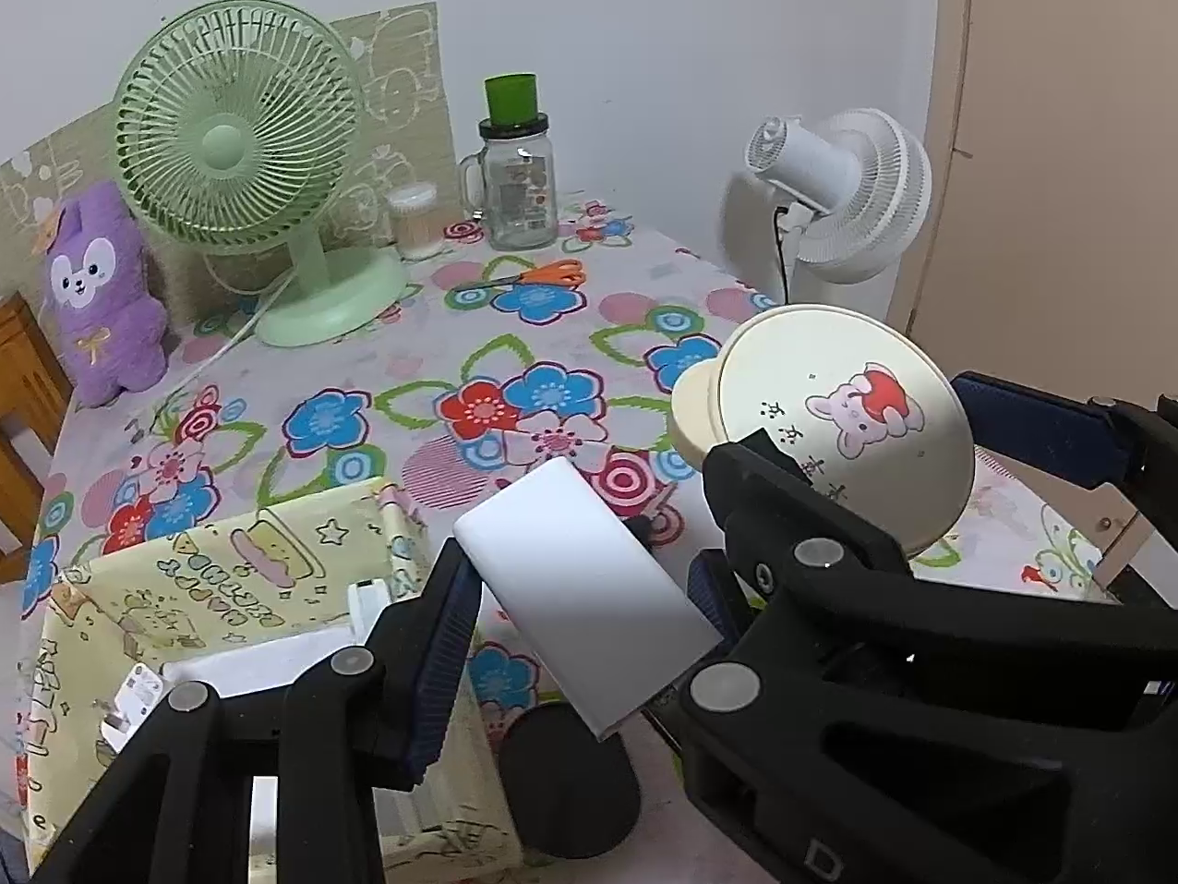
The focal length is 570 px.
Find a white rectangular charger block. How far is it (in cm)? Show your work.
Position in the image: (586, 595)
Edge pixels: (522, 634), (637, 542)
Size in pixels = sqrt((637 - 522)^2 + (634 - 542)^2) = 147 px
Actual size: about 2.5 cm
Depth = focal length * actual size / size in pixels = 570 * 2.5 / 147 = 9.7 cm
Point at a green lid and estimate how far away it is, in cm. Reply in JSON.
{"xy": [510, 94], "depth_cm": 49.5}
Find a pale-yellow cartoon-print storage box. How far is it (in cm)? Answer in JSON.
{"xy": [263, 574], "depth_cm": 22.6}
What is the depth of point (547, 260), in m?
0.579
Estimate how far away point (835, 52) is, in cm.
79.9
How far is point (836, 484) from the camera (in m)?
0.116
